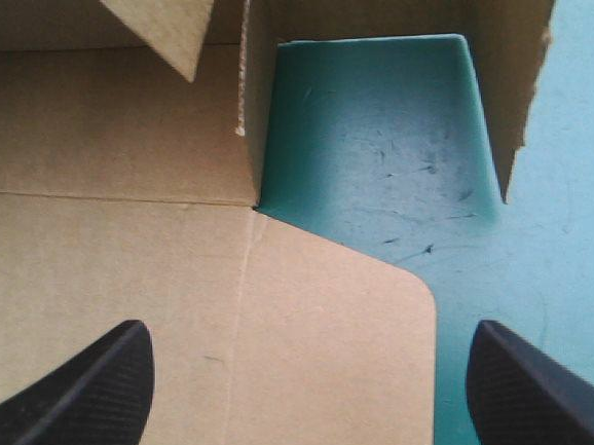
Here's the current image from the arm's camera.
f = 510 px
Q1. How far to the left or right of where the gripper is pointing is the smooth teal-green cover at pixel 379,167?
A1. It comes to 3.9 centimeters right.

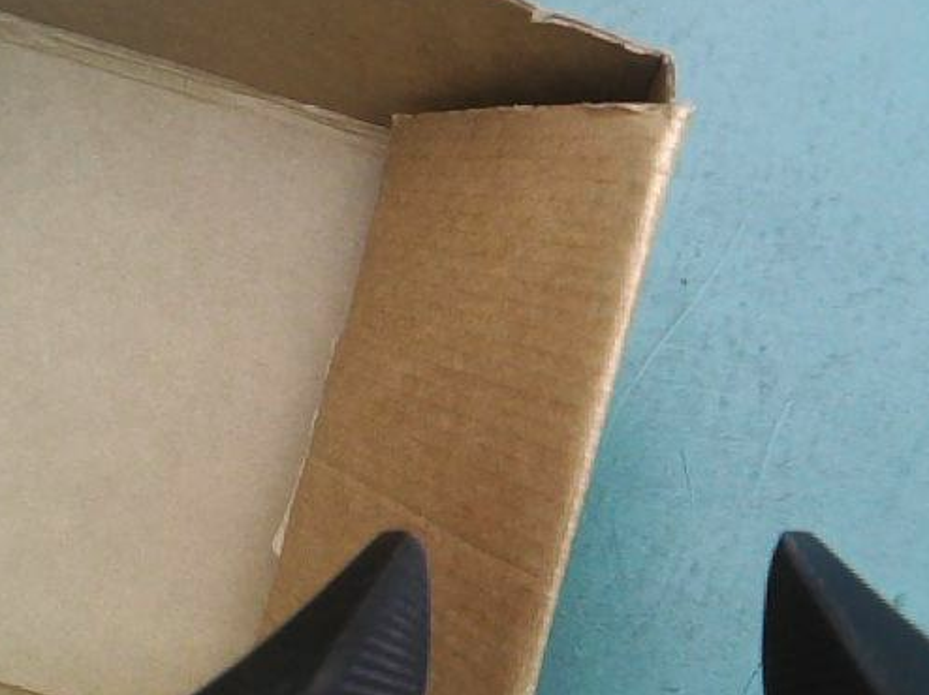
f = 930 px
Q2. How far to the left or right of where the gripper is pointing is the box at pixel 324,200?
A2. It comes to 7.6 centimeters left.

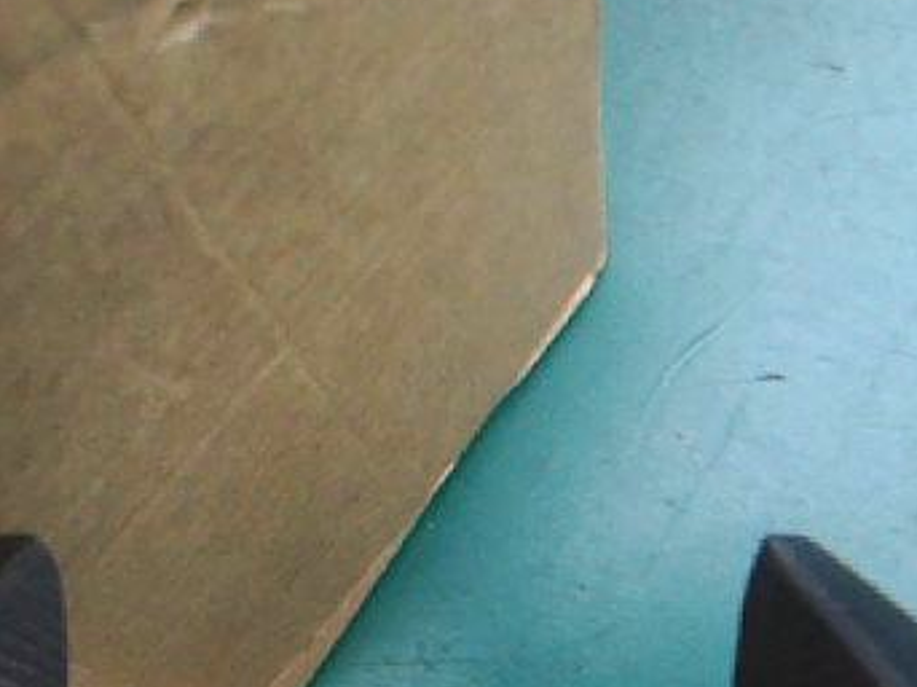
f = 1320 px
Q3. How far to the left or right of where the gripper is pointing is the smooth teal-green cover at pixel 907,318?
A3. It comes to 8.6 centimeters right.

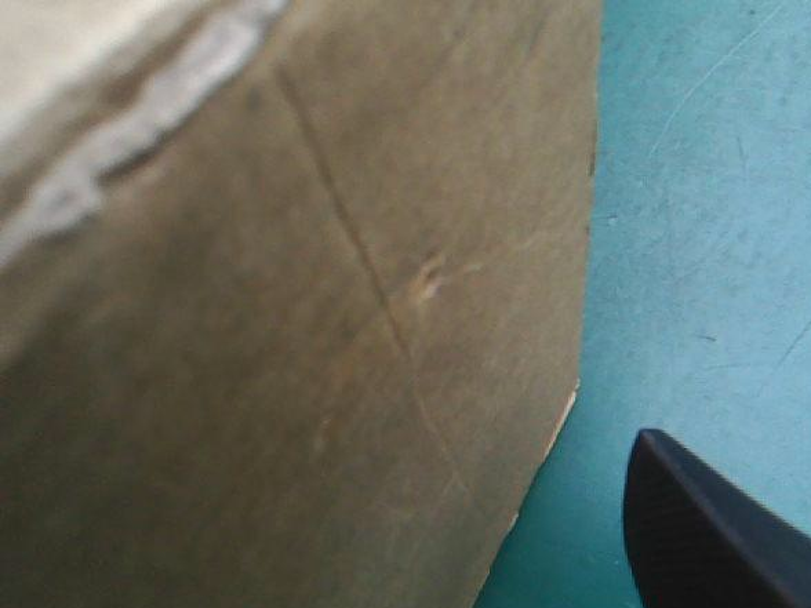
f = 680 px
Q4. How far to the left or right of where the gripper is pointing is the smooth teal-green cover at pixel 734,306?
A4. It comes to 8.9 centimeters right.

